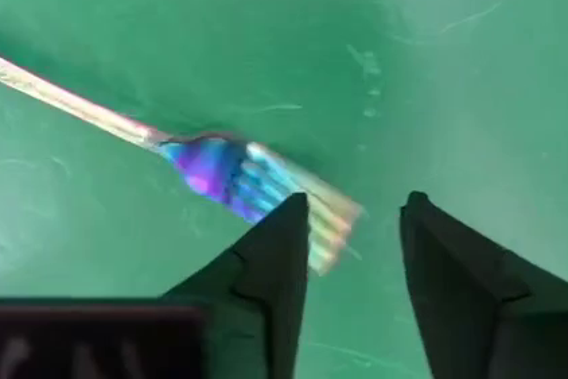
In the left-right direction, the fork seen at (232, 169) is displaced from the claw by 39 mm to the left.
Measured along the approach axis, the fingertips are short of the fork seen at (232, 169) by 47 mm.
